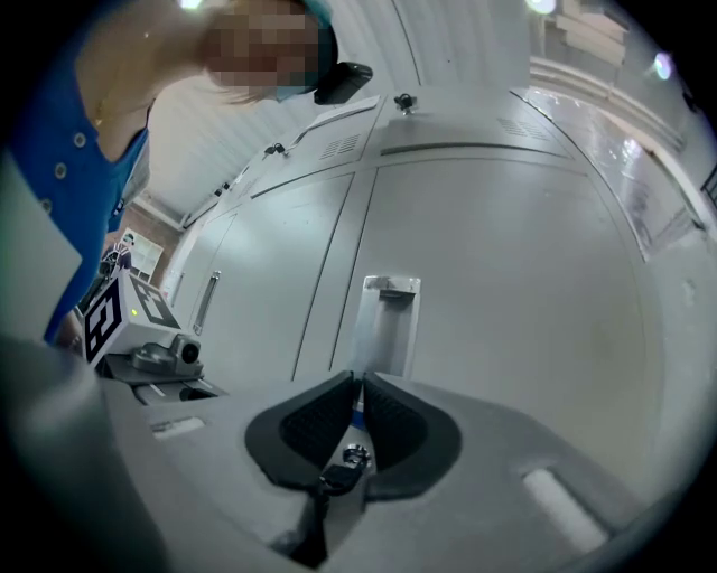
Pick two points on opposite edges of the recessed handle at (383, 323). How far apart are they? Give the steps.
True size ≈ 4.0 cm
Edges: (356, 320), (416, 328)
Size in pixels = √((416 - 356)² + (328 - 320)²) = 61 px
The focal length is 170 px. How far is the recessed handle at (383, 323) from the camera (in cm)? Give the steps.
Depth = focal length · true size / size in pixels = 170 · 4.0 / 61 = 11.1 cm
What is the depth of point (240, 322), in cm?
17.0
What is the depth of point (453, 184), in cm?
13.3
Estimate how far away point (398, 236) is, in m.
0.134
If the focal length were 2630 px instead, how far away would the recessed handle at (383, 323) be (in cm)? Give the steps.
Depth = focal length · true size / size in pixels = 2630 · 4.0 / 61 = 172.5 cm
